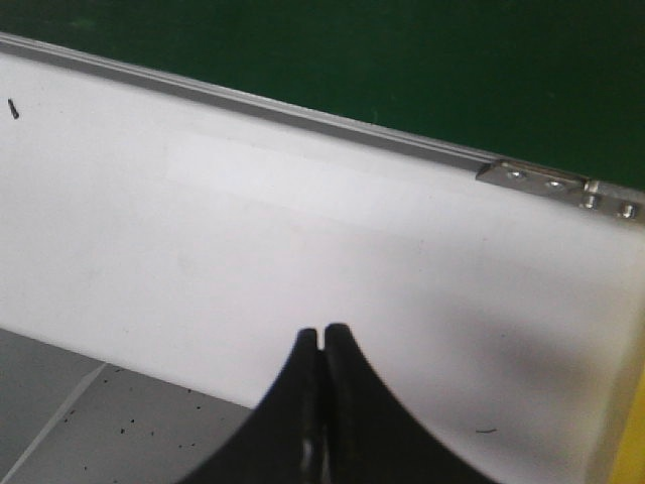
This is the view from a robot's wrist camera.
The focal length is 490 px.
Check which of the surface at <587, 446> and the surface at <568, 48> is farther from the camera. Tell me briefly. Looks like the surface at <587, 446>.
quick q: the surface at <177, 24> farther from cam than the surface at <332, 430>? yes
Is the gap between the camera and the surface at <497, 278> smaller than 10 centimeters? no
